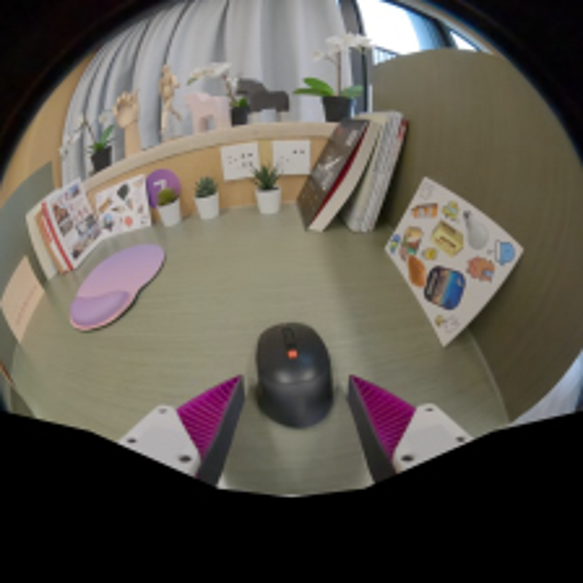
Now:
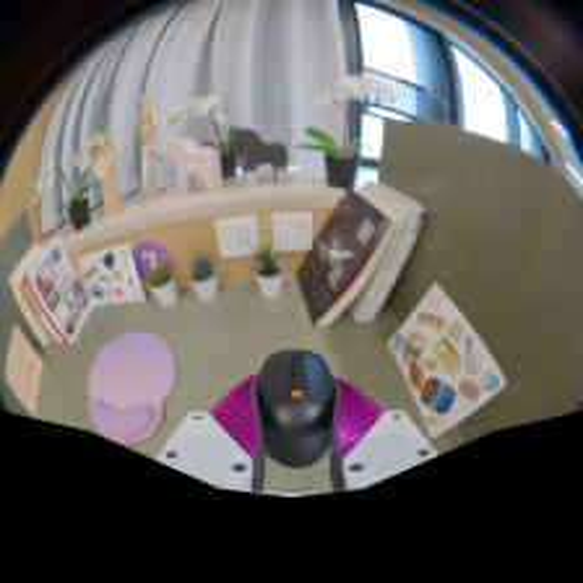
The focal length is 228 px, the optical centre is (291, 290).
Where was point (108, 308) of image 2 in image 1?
[116, 238]
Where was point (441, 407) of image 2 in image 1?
[450, 300]
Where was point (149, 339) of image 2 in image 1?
[146, 247]
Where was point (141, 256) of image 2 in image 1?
[153, 184]
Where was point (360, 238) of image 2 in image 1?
[348, 143]
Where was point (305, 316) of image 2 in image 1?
[299, 224]
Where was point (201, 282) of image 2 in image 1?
[203, 198]
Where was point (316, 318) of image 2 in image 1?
[308, 223]
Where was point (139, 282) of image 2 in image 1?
[148, 209]
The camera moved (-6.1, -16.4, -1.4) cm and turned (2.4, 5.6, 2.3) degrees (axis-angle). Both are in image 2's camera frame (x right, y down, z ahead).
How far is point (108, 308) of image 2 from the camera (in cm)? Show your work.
Match in image 1: (116, 238)
Lens distortion: too large to triangulate
Estimated depth ≈ 46.8 cm
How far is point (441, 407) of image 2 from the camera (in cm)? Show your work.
Match in image 1: (450, 300)
Lens distortion: too large to triangulate
Estimated depth ≈ 25.5 cm
